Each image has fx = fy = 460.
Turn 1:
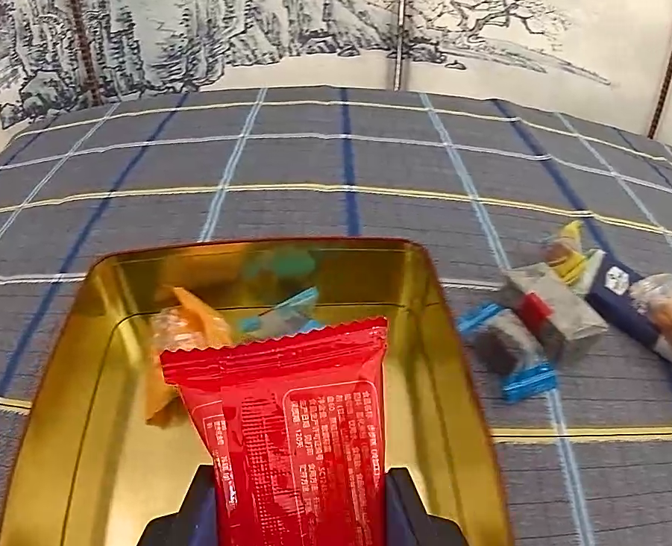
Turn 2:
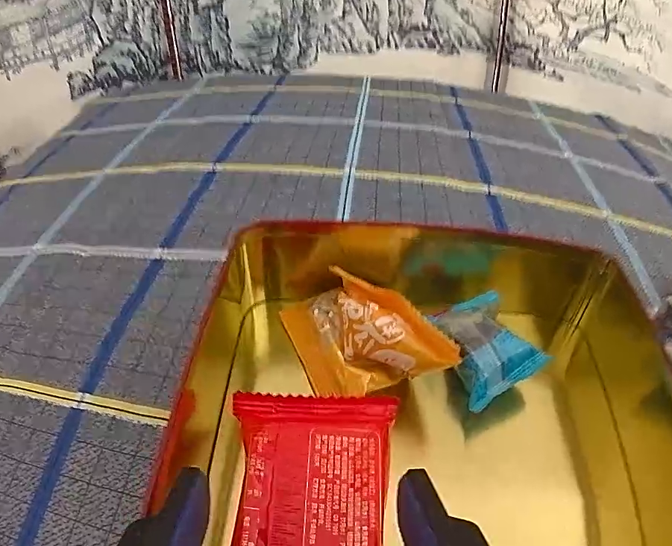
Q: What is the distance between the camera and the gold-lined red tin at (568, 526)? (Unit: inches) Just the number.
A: 5.5
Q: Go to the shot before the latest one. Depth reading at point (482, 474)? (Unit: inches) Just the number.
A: 5.8
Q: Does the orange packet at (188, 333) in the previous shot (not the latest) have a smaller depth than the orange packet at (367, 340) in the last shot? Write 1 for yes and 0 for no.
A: 0
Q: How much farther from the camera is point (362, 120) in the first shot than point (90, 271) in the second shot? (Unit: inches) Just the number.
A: 9.5
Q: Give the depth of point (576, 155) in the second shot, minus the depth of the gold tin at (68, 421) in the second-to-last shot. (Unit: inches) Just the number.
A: 9.1
